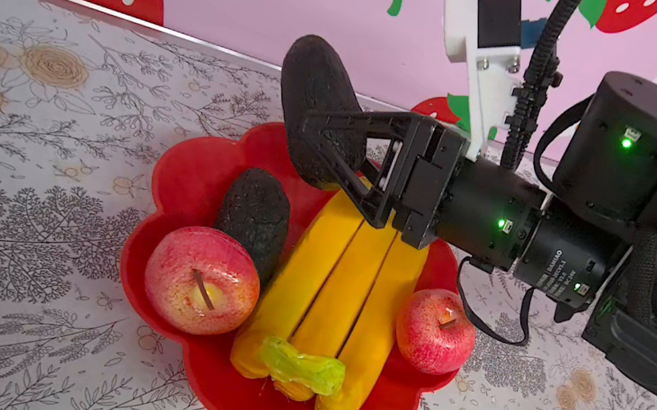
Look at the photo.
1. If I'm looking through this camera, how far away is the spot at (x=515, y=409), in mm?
392 mm from the camera.
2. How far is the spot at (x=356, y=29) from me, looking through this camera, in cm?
It's roughly 54.4 cm from the lens.
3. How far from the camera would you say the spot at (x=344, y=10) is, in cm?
Its depth is about 52.7 cm.
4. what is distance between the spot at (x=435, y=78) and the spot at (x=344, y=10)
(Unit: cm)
Around 14.2 cm.
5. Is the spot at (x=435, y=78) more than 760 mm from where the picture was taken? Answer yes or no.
No
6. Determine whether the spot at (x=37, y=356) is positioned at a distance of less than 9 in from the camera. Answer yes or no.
No
